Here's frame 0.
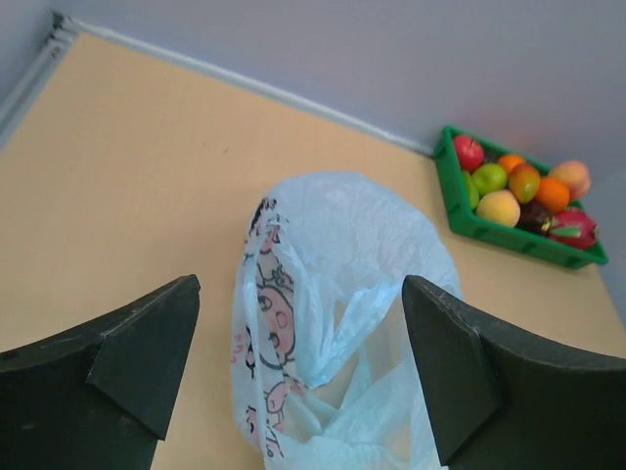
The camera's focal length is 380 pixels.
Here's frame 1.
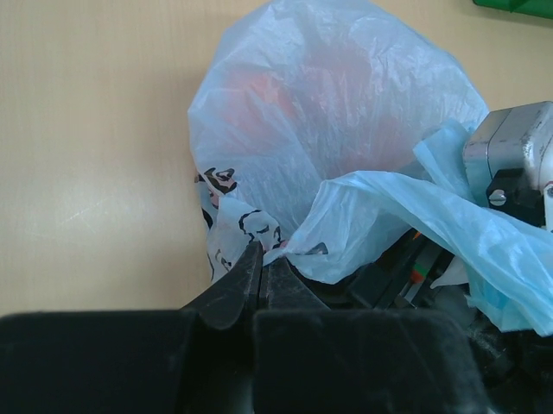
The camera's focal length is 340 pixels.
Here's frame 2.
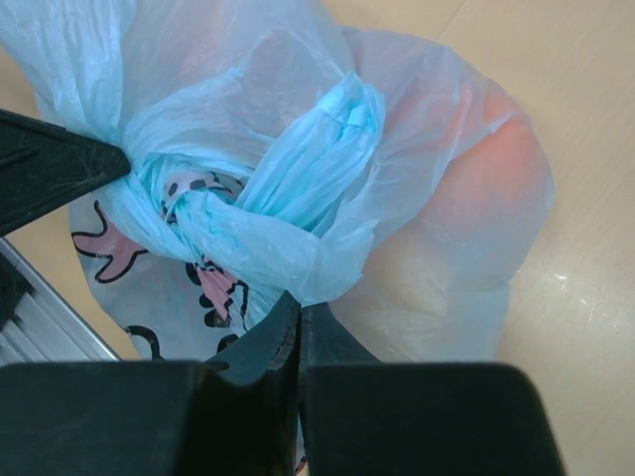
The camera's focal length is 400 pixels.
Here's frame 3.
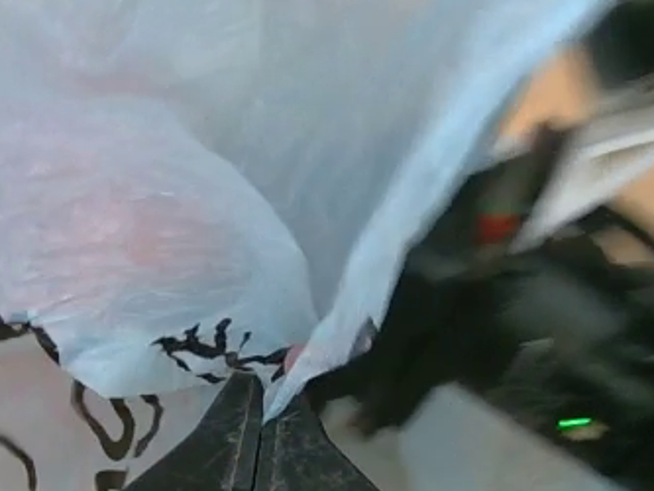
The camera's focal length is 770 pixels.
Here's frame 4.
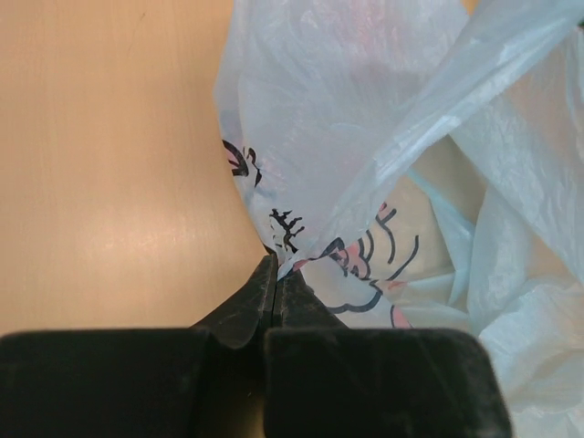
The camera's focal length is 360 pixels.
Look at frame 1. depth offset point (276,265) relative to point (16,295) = -12.9 centimetres
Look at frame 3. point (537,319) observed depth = 19.2 centimetres
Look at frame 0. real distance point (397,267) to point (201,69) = 49.6 centimetres
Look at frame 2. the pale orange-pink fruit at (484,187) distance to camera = 23.1 centimetres
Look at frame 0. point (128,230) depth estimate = 45.6 centimetres
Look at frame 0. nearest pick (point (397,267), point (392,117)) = point (397,267)
